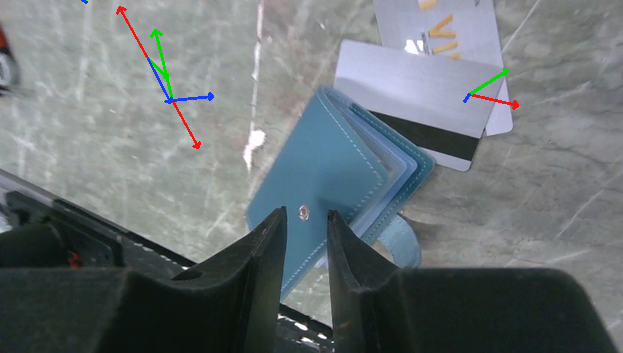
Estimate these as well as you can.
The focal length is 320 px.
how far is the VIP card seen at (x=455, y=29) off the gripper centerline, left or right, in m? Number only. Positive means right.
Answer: +0.074
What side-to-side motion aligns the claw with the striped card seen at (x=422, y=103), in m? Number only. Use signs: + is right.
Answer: +0.062
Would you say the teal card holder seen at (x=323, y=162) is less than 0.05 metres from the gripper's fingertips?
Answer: Yep
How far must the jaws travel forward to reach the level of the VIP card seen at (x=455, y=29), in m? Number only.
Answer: 0.074
